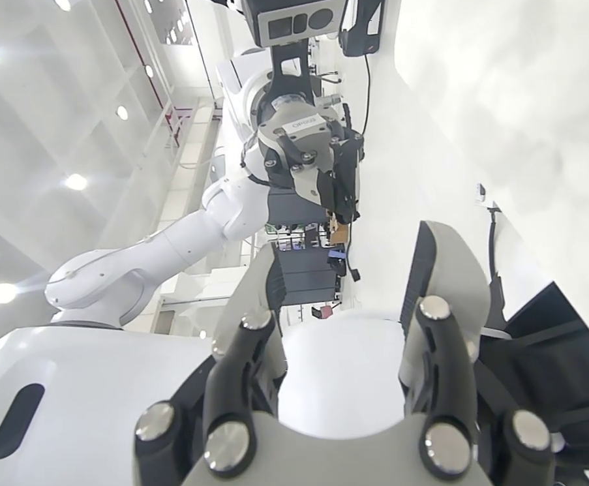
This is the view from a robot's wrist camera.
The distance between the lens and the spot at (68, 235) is 5.02 metres.
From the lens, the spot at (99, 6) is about 5.44 metres away.
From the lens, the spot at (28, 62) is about 4.47 metres away.
